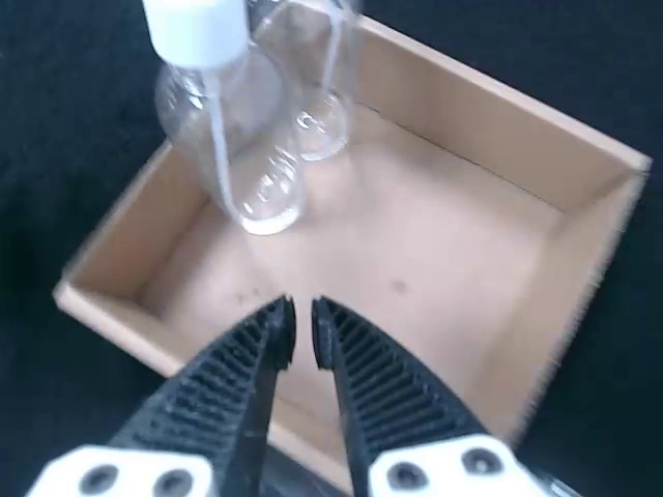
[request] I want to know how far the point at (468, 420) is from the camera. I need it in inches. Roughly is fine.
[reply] 3 in
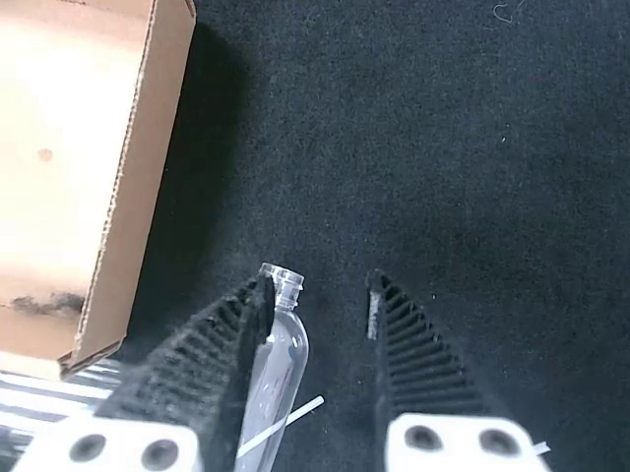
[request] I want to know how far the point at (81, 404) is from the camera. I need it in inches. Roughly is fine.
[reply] 8 in
